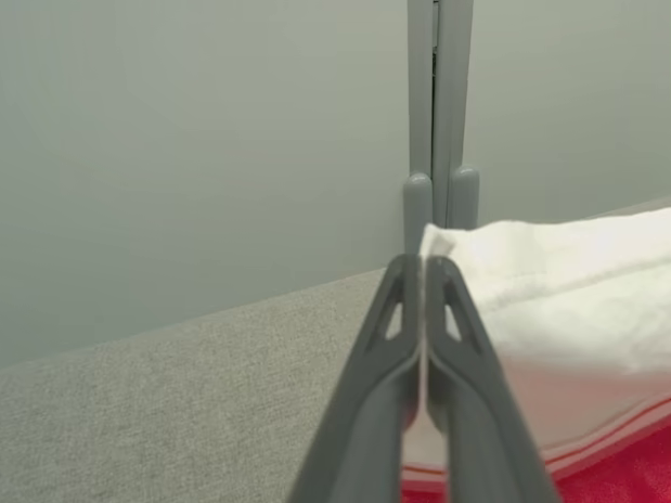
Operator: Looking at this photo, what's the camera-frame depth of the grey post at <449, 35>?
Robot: 22.5 inches
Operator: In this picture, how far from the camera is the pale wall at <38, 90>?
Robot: 20.4 inches
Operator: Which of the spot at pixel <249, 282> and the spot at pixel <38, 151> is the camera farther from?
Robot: the spot at pixel <249, 282>
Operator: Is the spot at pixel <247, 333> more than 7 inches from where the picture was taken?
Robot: yes
